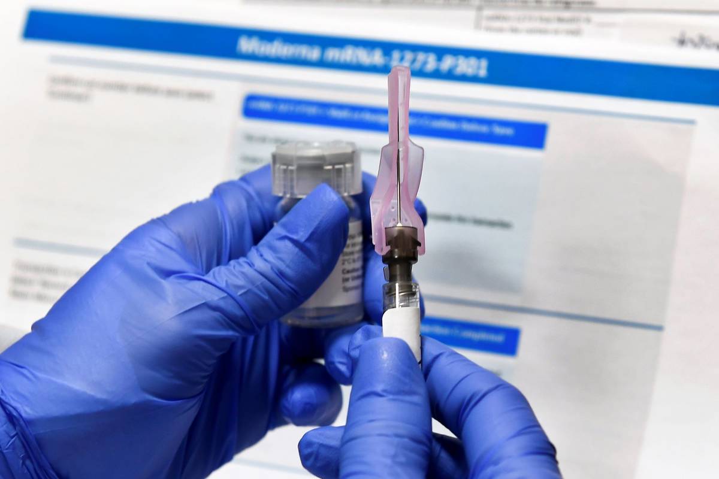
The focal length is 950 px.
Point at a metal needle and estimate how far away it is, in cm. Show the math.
Location: (398, 175)
Edges: (396, 109), (398, 226)
Size in pixels = √((398 − 396)² + (226 − 109)²) = 117 px
Real size ≈ 2.6 cm
Depth = focal length × real size / size in pixels = 950 × 2.6 / 117 = 21.1 cm
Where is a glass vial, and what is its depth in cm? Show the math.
Location: (346, 182)
Edges: (313, 142), (339, 324)
Size in pixels = √((339 − 313)² + (324 − 142)²) = 184 px
Real size ≈ 4.5 cm
Depth = focal length × real size / size in pixels = 950 × 4.5 / 184 = 23.2 cm
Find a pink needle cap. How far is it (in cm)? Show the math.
Location: (396, 169)
Edges: (388, 249), (402, 66)
Size in pixels = √((402 − 388)² + (249 − 66)²) = 184 px
Real size ≈ 4.2 cm
Depth = focal length × real size / size in pixels = 950 × 4.2 / 184 = 21.7 cm
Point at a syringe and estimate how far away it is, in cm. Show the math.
Location: (399, 217)
Edges: (398, 66), (419, 361)
Size in pixels = √((419 − 398)² + (361 − 66)²) = 296 px
Real size ≈ 6.6 cm
Depth = focal length × real size / size in pixels = 950 × 6.6 / 296 = 21.2 cm
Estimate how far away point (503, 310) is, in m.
0.281
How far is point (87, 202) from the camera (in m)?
0.306
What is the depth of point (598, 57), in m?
0.282
